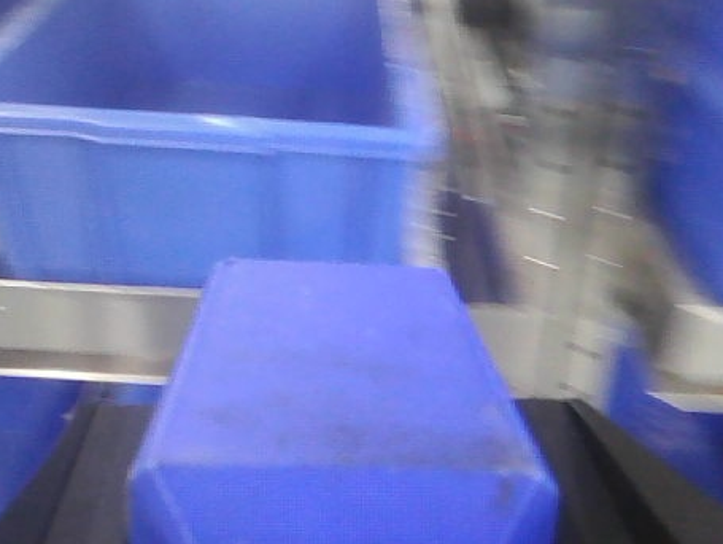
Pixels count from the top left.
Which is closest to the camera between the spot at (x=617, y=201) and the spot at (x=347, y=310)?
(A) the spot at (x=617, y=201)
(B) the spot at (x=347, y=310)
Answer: (B) the spot at (x=347, y=310)
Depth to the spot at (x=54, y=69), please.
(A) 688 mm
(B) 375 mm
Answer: (A) 688 mm
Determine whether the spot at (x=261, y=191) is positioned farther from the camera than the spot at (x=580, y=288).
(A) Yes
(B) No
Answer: (B) No
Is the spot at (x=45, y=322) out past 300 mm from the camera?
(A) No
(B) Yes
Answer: (B) Yes
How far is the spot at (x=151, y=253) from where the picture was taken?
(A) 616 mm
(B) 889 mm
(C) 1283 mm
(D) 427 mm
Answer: (A) 616 mm
